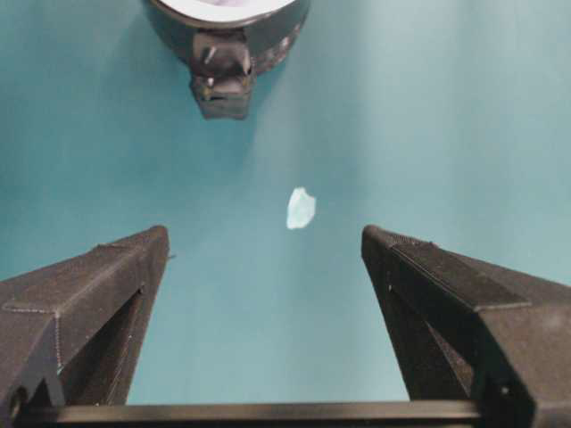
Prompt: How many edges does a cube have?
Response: Twelve edges

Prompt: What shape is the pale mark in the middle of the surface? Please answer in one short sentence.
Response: It is an irregular, roughly oval patch.

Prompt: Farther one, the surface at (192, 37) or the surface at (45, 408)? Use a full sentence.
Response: From the camera's viewpoint, the farther of the surface at (192, 37) and the surface at (45, 408) is the surface at (192, 37).

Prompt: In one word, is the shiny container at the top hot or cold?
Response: Unknown

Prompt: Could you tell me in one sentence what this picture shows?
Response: It shows a gripper's two dark fingers over a blue-green surface, with a pale mark in the middle and part of a shiny container with a dark handle-like piece at the top.

